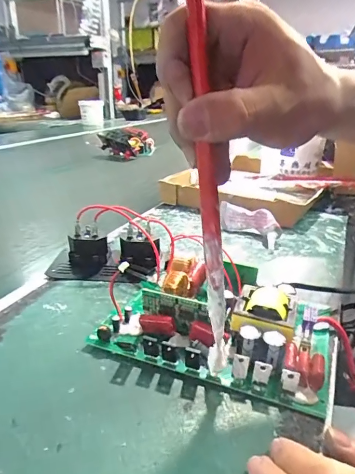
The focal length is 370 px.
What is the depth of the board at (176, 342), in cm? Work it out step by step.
Edge pixels: (99, 325), (332, 397)
True size ≈ 19.6 cm
Size in pixels = sqrt((332 - 99)^2 + (397 - 325)^2) = 244 px
Depth = focal length * true size / size in pixels = 370 * 19.6 / 244 = 29.7 cm
